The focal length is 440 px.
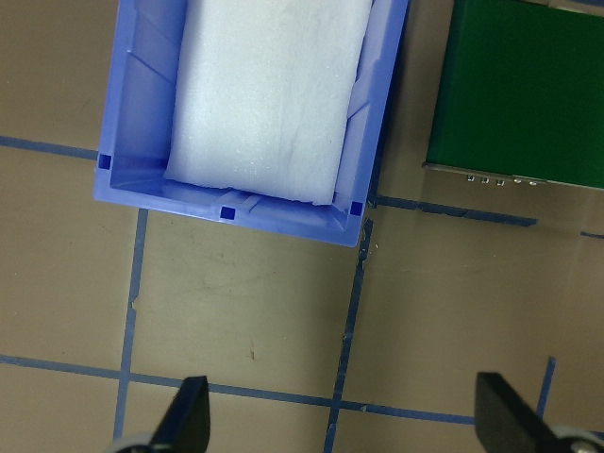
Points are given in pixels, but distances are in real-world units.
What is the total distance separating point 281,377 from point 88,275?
0.240 metres

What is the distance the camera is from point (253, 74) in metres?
0.418

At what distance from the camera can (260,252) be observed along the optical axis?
1.554 feet

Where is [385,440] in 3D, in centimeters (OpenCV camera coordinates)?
(9.4, 24.7, 50.9)

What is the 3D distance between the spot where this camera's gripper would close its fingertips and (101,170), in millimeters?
248

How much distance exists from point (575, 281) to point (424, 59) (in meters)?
0.299

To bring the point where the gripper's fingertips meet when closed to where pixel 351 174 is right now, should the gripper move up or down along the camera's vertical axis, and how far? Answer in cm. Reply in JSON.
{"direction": "up", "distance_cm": 10.1}

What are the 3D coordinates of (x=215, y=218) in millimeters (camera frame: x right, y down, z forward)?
(-67, -7, 328)

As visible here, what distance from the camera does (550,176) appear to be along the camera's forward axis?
40.0 cm

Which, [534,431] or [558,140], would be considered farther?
[558,140]

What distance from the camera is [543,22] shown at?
1.255ft

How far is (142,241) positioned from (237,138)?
15.3 cm

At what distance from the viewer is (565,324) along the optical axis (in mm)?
499

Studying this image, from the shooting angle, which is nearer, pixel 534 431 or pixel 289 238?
pixel 534 431

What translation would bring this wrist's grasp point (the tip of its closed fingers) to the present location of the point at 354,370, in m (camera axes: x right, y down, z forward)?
(0.044, 0.104, 0.336)

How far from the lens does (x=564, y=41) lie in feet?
1.266

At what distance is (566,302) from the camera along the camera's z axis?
495 mm

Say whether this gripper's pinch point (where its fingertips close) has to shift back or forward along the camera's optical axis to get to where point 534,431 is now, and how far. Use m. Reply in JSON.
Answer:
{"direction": "back", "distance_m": 0.050}

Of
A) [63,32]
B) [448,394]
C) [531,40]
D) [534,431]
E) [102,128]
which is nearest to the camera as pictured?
[534,431]

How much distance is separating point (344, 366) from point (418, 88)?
1.030ft

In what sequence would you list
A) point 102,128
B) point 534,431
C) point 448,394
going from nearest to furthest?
point 534,431 < point 102,128 < point 448,394

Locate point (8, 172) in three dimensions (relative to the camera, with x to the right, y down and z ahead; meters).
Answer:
(-0.307, -0.058, 0.453)

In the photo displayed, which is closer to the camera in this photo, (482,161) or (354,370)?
(482,161)

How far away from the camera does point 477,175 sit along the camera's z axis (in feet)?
1.310

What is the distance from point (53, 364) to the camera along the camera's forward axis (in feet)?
1.584

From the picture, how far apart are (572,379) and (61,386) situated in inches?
22.96

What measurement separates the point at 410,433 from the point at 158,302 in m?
0.325
